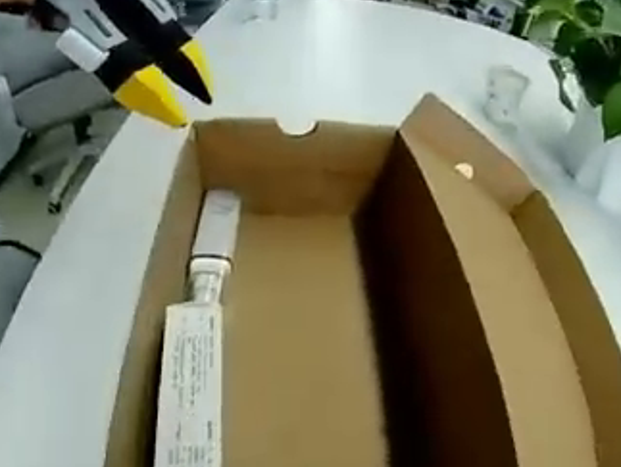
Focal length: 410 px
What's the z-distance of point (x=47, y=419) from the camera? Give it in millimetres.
Close to 189 millimetres.

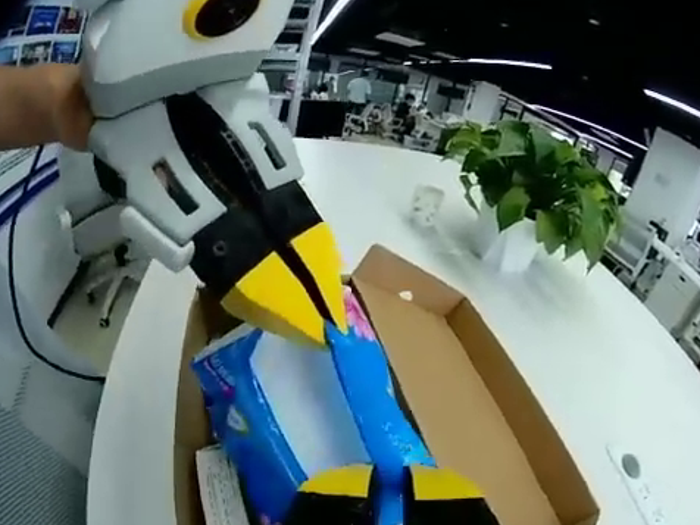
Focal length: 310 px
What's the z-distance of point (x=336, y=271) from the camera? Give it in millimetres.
Close to 128 millimetres.

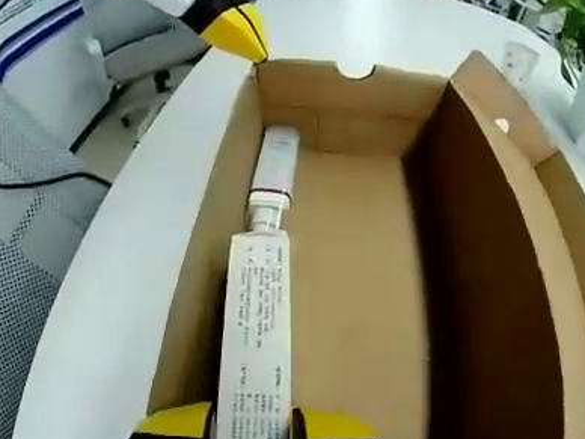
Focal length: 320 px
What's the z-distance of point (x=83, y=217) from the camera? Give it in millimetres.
Close to 246 millimetres.

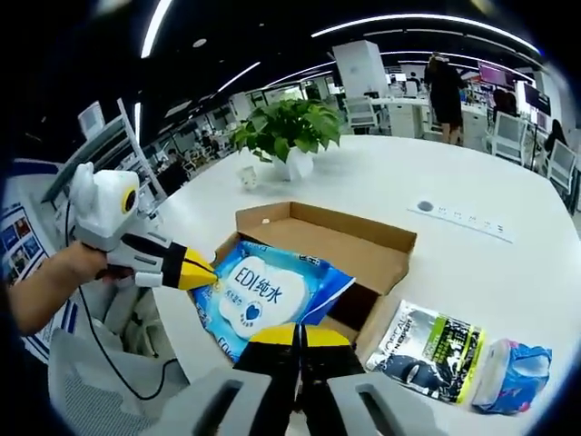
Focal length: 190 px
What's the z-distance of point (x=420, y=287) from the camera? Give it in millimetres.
Close to 257 millimetres.

